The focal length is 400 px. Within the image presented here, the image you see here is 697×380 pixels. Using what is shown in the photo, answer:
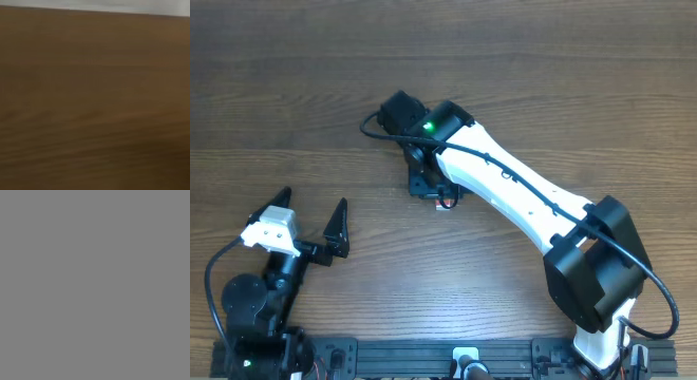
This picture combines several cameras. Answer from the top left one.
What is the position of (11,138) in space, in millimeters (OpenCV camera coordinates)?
(-74, 39, 378)

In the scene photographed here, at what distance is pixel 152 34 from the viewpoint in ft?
1.954

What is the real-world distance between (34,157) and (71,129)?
0.166 ft

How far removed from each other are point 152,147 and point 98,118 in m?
0.064

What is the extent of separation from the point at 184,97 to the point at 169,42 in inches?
5.54

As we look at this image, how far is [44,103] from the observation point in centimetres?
42.6

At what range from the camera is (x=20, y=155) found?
36.1cm

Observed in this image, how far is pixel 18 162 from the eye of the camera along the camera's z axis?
0.355 meters

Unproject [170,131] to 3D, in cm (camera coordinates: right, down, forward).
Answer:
(7.8, 3.7, 40.8)

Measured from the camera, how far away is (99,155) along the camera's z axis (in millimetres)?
369

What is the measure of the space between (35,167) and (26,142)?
3.2cm

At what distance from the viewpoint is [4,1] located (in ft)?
2.028

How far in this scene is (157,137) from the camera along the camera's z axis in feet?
1.307

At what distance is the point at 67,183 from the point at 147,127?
0.360 feet

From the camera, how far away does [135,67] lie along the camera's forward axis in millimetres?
508

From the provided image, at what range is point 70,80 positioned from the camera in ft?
1.535

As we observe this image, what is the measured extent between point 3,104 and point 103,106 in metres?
0.102

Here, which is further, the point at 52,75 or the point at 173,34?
the point at 173,34

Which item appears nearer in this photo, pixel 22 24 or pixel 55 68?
pixel 55 68

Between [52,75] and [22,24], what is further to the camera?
[22,24]

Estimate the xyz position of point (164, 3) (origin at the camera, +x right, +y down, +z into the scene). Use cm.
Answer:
(11.5, -15.1, 64.8)
